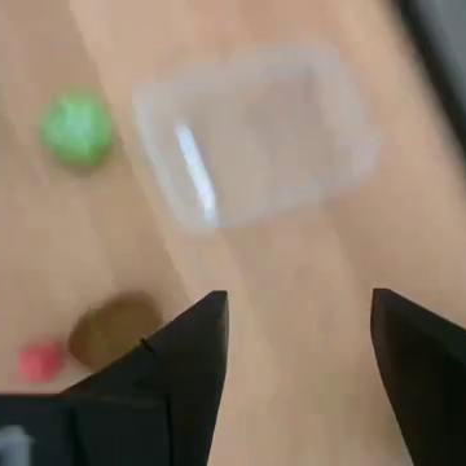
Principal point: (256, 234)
Operator: in camera coordinates (x right, y up, z forward), what is the position of the kiwi? use centimetres.
Robot: (-9.8, -6.2, 28.2)
Operator: Taking the point where the gripper's fingers meet when closed as the origin, give the x, y, z location of the tupperware in centimetres along the camera axes, x right, y up, z forward.
Robot: (-1.2, 10.8, 26.0)
